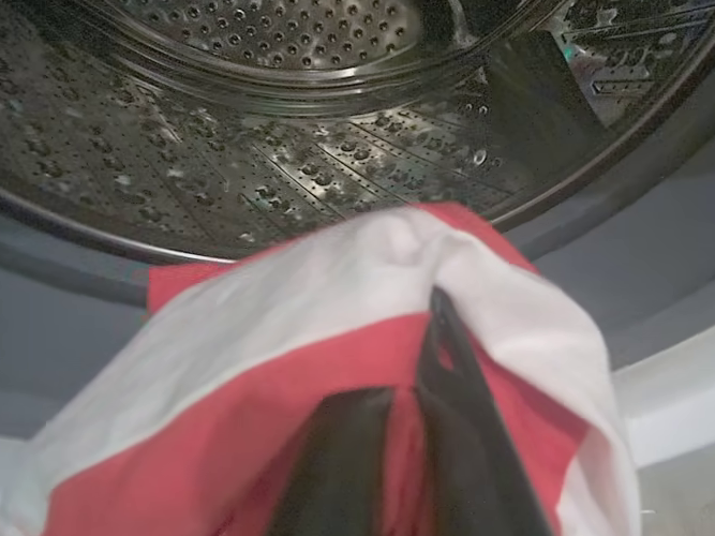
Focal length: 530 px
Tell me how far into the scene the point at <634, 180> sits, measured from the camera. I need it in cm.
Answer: About 19.0 cm.
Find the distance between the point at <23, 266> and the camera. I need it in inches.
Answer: About 8.2 in.
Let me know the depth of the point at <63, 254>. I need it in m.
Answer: About 0.222 m.
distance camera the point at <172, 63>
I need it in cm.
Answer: About 45.5 cm.
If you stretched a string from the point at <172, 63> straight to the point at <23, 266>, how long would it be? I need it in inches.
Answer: About 11.9 in.
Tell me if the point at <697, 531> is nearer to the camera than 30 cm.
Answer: Nope.
